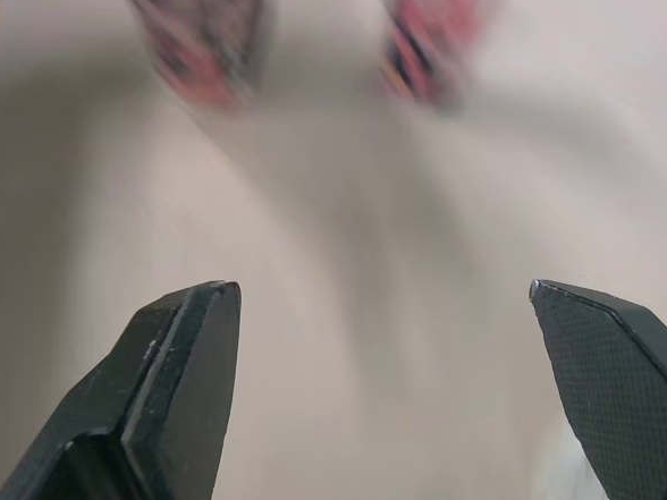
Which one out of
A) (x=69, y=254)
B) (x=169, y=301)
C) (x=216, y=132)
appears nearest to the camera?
(x=169, y=301)

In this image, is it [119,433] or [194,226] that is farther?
[194,226]

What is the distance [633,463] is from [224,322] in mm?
74

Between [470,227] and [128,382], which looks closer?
[128,382]

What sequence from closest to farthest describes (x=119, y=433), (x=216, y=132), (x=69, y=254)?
(x=119, y=433) < (x=69, y=254) < (x=216, y=132)

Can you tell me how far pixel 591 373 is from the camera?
7.8 centimetres

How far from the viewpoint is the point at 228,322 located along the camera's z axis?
0.296ft

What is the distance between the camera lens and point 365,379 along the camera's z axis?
0.17 metres

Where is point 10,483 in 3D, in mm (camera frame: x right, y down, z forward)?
(-39, 28, 53)

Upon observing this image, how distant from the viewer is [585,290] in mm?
87

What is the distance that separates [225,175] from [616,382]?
0.20 meters

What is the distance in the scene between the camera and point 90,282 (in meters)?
0.18

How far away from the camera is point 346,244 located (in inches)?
8.50

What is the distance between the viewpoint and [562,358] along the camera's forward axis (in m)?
0.09

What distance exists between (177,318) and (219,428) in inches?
0.87

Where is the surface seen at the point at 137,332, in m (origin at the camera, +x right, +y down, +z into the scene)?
(-0.030, 0.013, 0.069)

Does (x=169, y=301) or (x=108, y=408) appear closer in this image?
(x=108, y=408)

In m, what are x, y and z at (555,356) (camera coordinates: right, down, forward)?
(0.047, 0.023, 0.092)

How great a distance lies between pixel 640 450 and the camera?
6.5 cm

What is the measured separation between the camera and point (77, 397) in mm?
59

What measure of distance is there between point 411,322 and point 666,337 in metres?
0.13

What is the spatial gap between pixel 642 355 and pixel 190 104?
256 millimetres

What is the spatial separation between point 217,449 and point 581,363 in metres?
0.07
